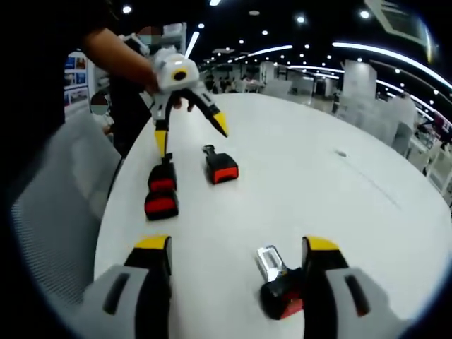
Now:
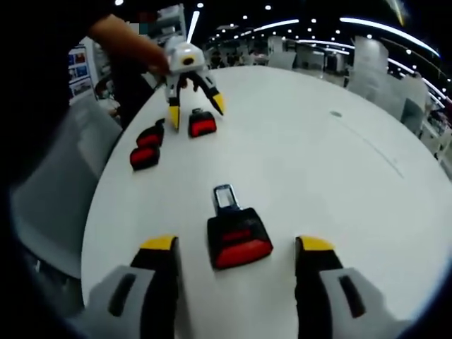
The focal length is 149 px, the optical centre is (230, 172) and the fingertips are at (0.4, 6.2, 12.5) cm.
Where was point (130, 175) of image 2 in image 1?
[142, 222]
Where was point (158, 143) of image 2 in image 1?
[173, 187]
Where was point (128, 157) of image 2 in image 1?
[142, 204]
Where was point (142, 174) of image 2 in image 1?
[158, 224]
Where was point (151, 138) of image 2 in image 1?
[166, 182]
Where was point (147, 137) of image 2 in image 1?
[161, 180]
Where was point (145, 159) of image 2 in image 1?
[164, 210]
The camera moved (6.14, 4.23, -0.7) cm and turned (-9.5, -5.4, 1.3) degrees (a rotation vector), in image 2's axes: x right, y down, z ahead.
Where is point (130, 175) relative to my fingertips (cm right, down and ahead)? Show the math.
In image 1: (142, 222)
Lens distortion: too large to triangulate
Depth ≈ 21.3 cm
Right of the camera ≈ -17.1 cm
Down from the camera ≈ 0.4 cm
From the fingertips = (right, down, depth) - fingertips = (-17.1, 0.4, 21.3) - (0.4, 6.2, 12.5) = (-17.5, -5.8, 8.8) cm
Between the fingers? no
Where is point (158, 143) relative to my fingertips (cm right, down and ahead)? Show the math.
In image 1: (173, 187)
Lens distortion: too large to triangulate
Depth ≈ 25.0 cm
Right of the camera ≈ -13.4 cm
Down from the camera ≈ -5.6 cm
From the fingertips = (right, down, depth) - fingertips = (-13.4, -5.6, 25.0) - (0.4, 6.2, 12.5) = (-13.8, -11.8, 12.5) cm
Between the fingers? no
